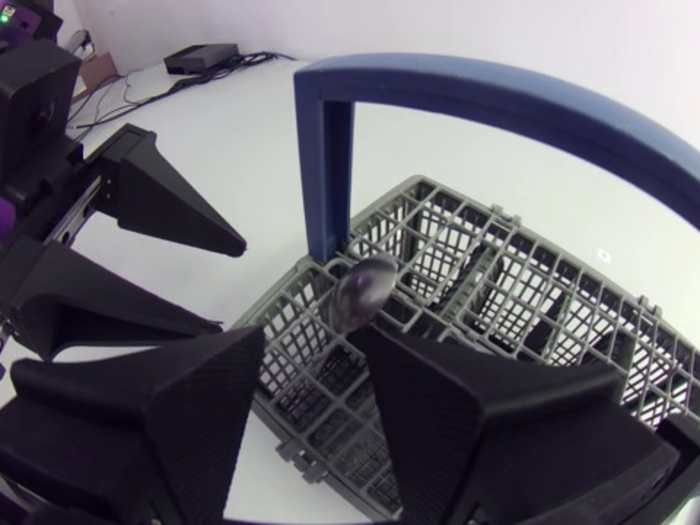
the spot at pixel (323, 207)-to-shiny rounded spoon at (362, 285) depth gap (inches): 0.8
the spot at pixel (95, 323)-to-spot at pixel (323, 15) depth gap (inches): 17.9
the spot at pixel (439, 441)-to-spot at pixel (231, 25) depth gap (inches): 25.2
